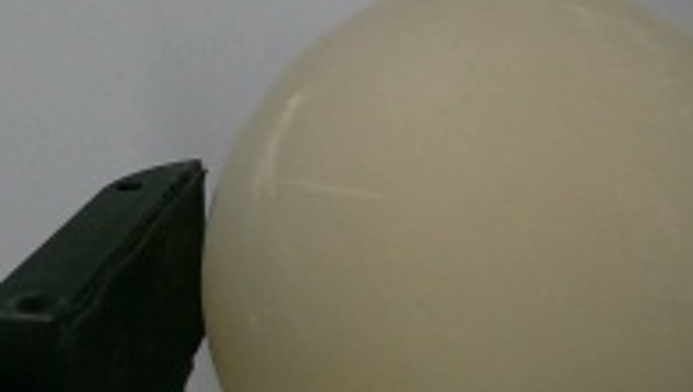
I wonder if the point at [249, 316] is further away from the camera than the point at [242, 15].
no
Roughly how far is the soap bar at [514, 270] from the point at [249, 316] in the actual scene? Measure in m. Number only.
0.025
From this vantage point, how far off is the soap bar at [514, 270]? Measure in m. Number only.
0.068
